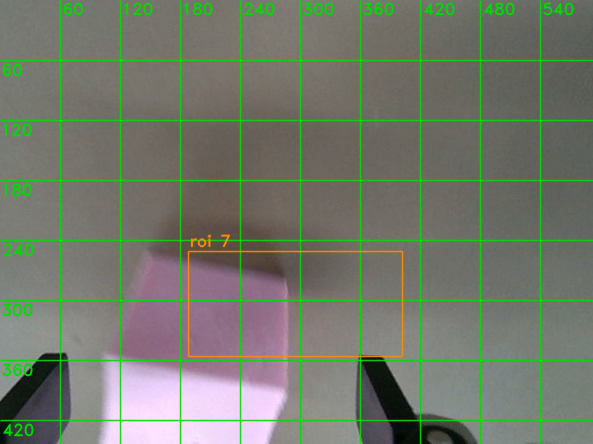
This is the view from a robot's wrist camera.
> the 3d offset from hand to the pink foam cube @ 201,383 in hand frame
The move is 0.4 cm to the left, 0.0 cm up and 0.1 cm forward.
